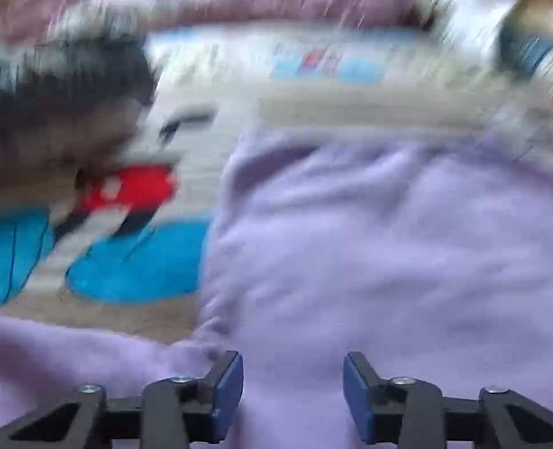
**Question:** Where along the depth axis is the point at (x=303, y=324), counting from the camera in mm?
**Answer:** 189

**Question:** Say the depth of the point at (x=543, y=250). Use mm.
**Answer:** 245

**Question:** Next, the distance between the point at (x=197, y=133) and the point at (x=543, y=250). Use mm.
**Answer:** 327

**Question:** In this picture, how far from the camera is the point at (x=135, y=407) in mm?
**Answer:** 88

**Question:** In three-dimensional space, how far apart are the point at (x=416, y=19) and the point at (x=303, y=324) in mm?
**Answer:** 1419

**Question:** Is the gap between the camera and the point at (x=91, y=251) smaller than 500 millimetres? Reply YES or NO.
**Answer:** YES

